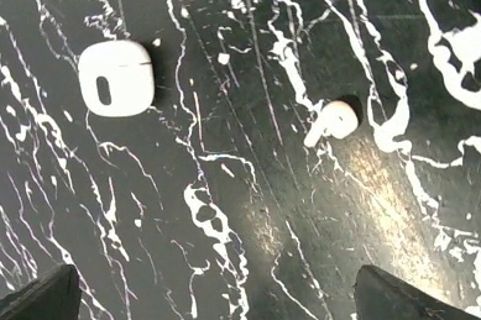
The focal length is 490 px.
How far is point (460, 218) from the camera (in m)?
0.229
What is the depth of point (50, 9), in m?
0.335
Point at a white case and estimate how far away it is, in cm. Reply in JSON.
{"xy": [119, 77], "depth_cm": 29.0}
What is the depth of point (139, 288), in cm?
37.2
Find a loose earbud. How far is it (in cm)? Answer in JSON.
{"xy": [334, 121], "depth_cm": 23.6}
